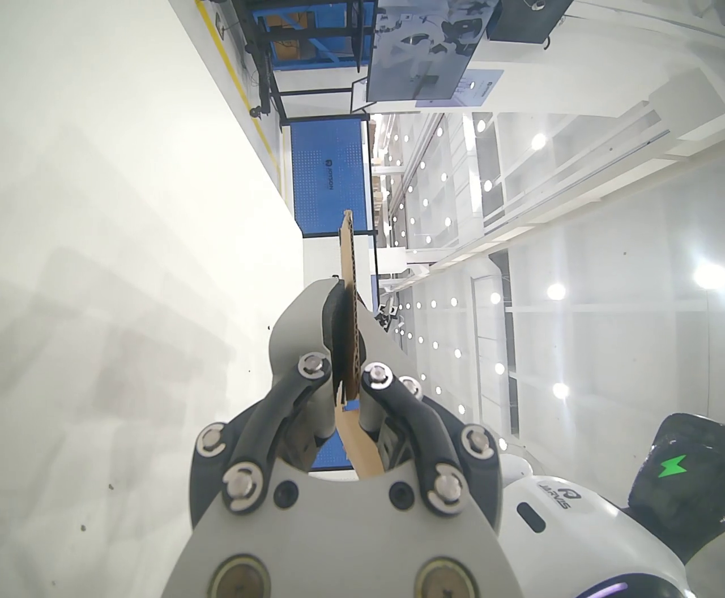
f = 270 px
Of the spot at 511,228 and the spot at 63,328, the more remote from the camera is the spot at 511,228.
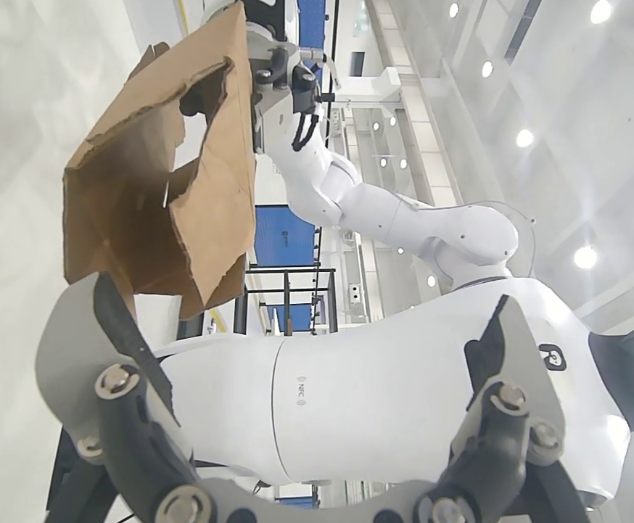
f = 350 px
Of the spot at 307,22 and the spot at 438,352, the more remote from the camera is the spot at 307,22.
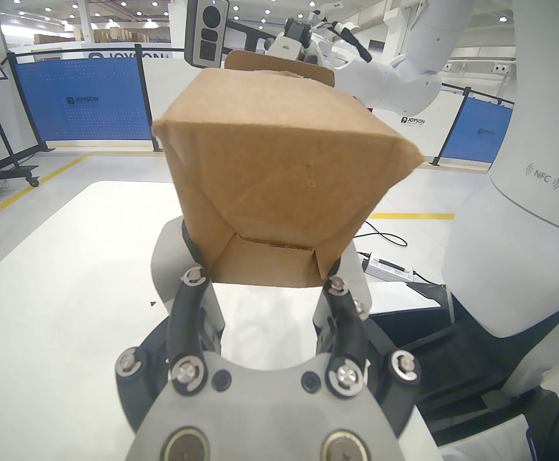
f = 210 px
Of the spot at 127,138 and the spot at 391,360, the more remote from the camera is the spot at 127,138.
